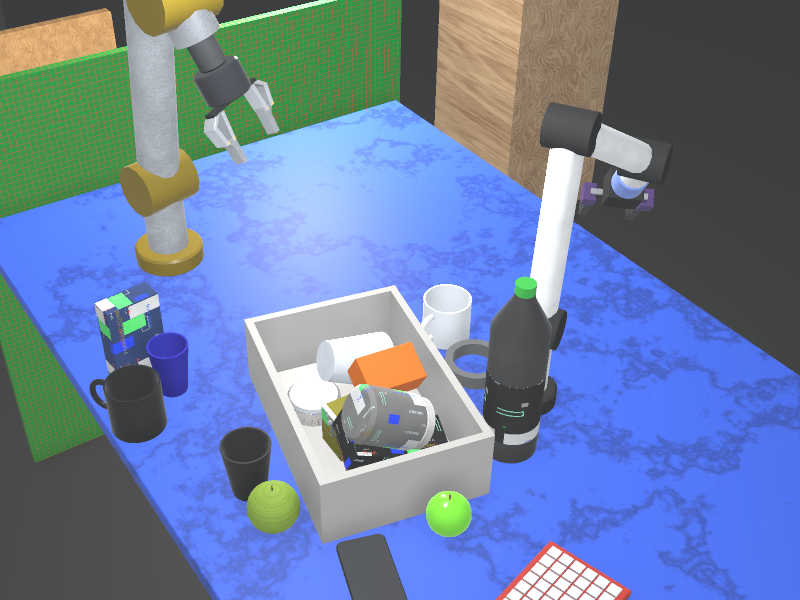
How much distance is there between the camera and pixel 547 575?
4.627 ft

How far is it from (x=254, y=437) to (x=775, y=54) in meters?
3.619

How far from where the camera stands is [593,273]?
1.993 metres

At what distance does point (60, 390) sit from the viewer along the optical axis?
2.420 m

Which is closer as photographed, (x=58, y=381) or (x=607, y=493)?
(x=607, y=493)

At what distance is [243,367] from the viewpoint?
176.1 centimetres

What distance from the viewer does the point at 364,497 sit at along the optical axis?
144.4 centimetres

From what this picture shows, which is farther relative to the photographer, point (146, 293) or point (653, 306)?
point (653, 306)

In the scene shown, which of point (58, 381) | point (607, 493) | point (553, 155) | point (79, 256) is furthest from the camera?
point (58, 381)

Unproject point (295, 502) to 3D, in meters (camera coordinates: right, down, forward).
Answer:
(-0.146, 0.283, 1.460)

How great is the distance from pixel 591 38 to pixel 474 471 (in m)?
1.940

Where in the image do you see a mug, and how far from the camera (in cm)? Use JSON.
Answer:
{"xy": [445, 323], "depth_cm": 177.2}

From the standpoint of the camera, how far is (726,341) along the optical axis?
183.8cm

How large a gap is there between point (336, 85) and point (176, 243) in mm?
670

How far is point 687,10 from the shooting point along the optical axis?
477.8 centimetres

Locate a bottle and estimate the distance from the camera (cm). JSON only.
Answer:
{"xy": [517, 373], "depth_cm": 148.5}

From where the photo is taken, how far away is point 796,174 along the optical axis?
3623 mm

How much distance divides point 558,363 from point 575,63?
1.570 m

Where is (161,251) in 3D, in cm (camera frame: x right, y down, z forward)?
(-44.6, -9.1, 195.5)
